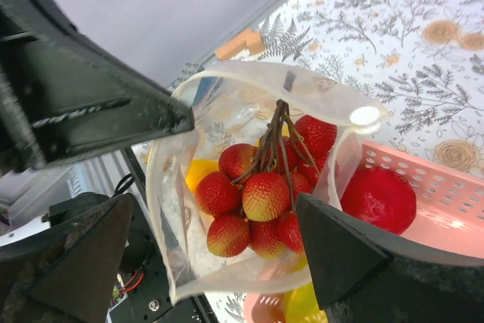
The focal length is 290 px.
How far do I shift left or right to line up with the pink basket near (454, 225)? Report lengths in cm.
24.7 centimeters to the right or so.
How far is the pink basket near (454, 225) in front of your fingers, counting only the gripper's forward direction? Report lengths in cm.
Close to 6.0 centimeters.
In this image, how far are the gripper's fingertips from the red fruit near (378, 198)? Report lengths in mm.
About 197 millimeters straight-line.
